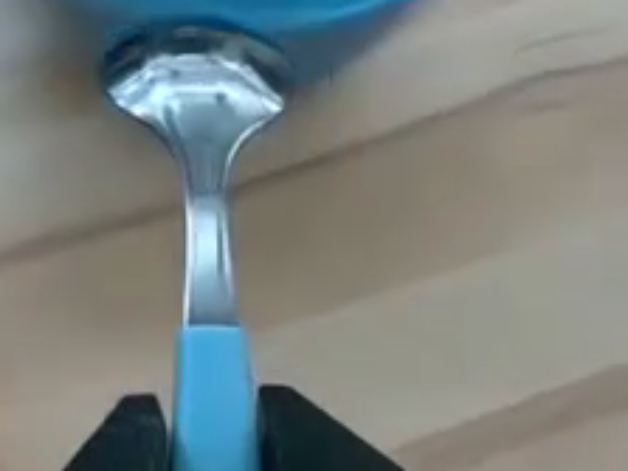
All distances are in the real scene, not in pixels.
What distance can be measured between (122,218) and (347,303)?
0.071m

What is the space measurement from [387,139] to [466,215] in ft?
0.116

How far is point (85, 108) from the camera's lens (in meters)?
0.289

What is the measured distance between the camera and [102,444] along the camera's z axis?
8.8 cm

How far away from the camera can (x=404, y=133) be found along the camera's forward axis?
31.2 centimetres

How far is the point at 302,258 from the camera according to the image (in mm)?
279

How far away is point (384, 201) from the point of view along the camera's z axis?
0.970 ft

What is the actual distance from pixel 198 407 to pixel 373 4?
0.163m

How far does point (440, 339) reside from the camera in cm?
27.6

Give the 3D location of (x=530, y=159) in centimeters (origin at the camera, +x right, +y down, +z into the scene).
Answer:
(6.7, -2.4, 31.8)

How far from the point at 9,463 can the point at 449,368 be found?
0.126 meters

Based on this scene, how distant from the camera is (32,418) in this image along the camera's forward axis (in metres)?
0.235

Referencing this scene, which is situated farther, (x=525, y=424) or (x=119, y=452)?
(x=525, y=424)

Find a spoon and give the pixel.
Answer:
(195,263)

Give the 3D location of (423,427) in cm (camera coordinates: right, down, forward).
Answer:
(2.9, 5.3, 26.1)

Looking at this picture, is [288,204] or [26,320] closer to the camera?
[26,320]

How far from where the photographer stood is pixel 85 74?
296mm

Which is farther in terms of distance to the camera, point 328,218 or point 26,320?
point 328,218
